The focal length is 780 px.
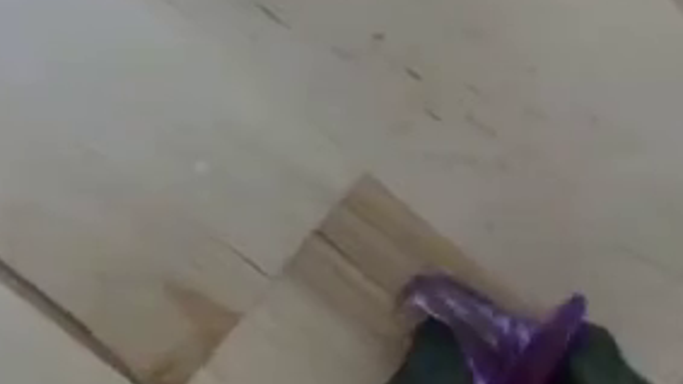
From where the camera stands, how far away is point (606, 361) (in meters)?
0.090

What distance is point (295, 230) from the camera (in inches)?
4.15

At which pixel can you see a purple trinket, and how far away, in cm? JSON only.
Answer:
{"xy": [495, 344], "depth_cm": 10.2}

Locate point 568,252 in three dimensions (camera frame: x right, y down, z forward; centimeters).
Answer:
(3.1, 0.8, 10.2)

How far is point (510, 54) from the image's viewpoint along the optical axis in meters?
0.101

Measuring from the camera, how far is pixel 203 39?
105 mm

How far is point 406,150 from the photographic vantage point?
103 mm

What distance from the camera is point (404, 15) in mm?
102

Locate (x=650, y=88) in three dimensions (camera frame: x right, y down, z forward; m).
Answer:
(0.041, -0.014, 0.100)

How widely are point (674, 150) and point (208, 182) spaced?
0.062m

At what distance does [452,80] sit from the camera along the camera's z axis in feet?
0.336

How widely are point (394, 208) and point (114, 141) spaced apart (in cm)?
3.7

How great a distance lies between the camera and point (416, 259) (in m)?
0.104

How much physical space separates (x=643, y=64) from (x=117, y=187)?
71mm

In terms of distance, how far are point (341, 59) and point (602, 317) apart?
1.93 inches
